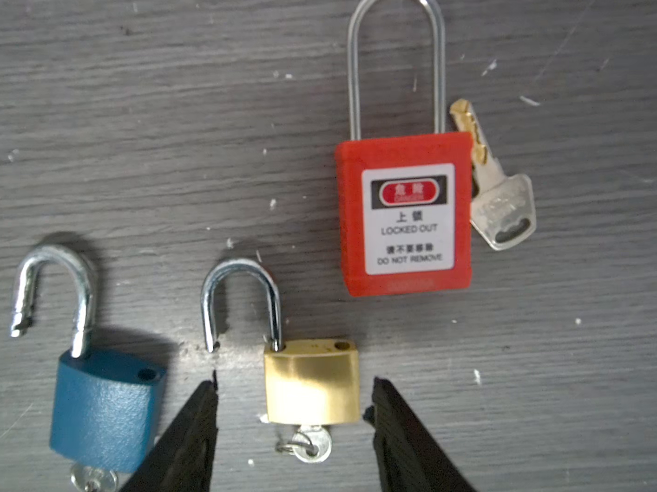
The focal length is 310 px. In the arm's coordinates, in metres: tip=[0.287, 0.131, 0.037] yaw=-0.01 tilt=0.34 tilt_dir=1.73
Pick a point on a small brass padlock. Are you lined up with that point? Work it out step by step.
Small brass padlock: pixel (312, 368)
Spot straight below the gripper: (296, 358)
Offset right in the image ≈ 0.005 m
Offset up in the image ≈ -0.004 m
Image right, in the arm's axes = (cos(yaw), sin(yaw)) = (cos(-0.01), sin(-0.01)) = (1.000, -0.010)
Image up, in the arm's axes = (-sin(yaw), cos(yaw)) = (0.010, 1.000)
Move = offset right * image right + offset up * image up = 0.005 * (1.000, -0.010) + (-0.004) * (0.010, 1.000) = (0.005, -0.004) m
New position = tip + move = (0.287, 0.131) + (0.005, -0.004) = (0.292, 0.127) m
Length of the move = sqrt(0.005^2 + (-0.004)^2) = 0.006 m
Lined up (within 0.02 m)? 0.006 < 0.02, so yes
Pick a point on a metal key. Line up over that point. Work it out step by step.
Metal key: pixel (503, 210)
Spot straight below the gripper: (296, 358)
Offset right in the image ≈ 0.074 m
Offset up in the image ≈ 0.050 m
Image right, in the arm's axes = (cos(yaw), sin(yaw)) = (cos(-0.01), sin(-0.01)) = (1.000, -0.010)
Image up, in the arm's axes = (-sin(yaw), cos(yaw)) = (0.010, 1.000)
Move = offset right * image right + offset up * image up = 0.074 * (1.000, -0.010) + 0.050 * (0.010, 1.000) = (0.074, 0.049) m
New position = tip + move = (0.287, 0.131) + (0.074, 0.049) = (0.361, 0.180) m
Length of the move = sqrt(0.074^2 + 0.049^2) = 0.089 m
Lined up before moving (within 0.02 m)? 0.089 >= 0.02, so no
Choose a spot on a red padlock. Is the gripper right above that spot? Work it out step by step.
Red padlock: pixel (404, 178)
Spot straight below the gripper: (296, 358)
Offset right in the image ≈ 0.032 m
Offset up in the image ≈ 0.061 m
Image right, in the arm's axes = (cos(yaw), sin(yaw)) = (cos(-0.01), sin(-0.01)) = (1.000, -0.010)
Image up, in the arm's axes = (-sin(yaw), cos(yaw)) = (0.010, 1.000)
Move = offset right * image right + offset up * image up = 0.032 * (1.000, -0.010) + 0.061 * (0.010, 1.000) = (0.033, 0.061) m
New position = tip + move = (0.287, 0.131) + (0.033, 0.061) = (0.320, 0.192) m
Length of the move = sqrt(0.033^2 + 0.061^2) = 0.069 m
Lined up (within 0.02 m)? 0.069 >= 0.02, so no
